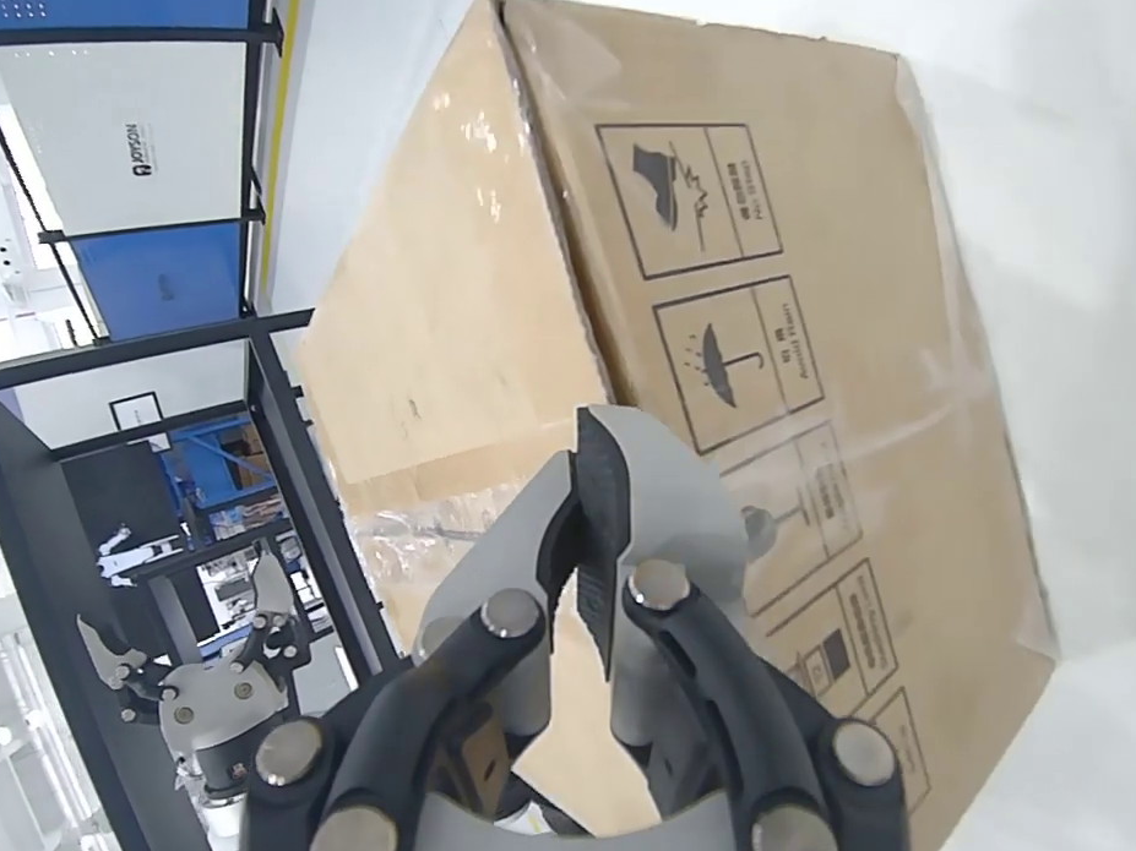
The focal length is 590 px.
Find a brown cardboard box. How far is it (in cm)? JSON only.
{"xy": [700, 225], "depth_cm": 13.7}
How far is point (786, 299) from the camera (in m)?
0.151
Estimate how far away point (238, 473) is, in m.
2.730
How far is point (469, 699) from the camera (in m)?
0.073
